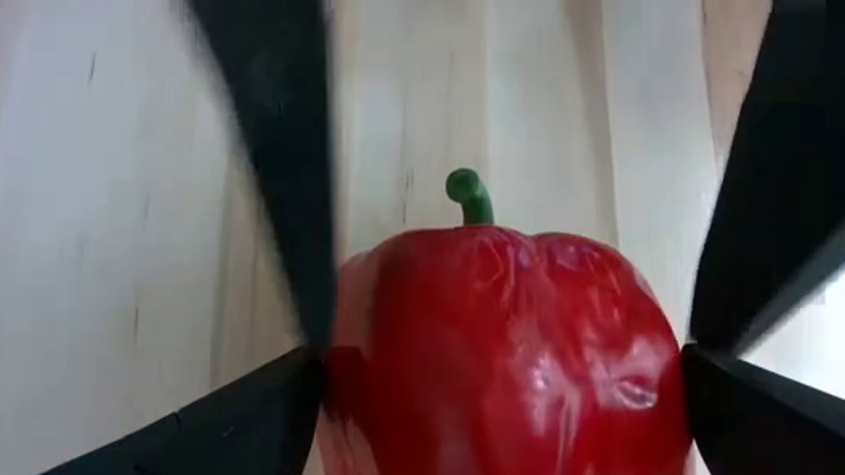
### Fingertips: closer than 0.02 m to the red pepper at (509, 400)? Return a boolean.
False

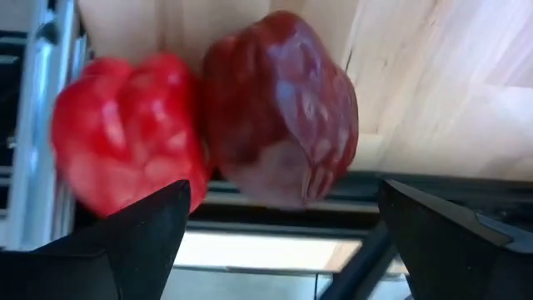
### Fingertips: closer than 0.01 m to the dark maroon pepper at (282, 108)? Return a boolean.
False

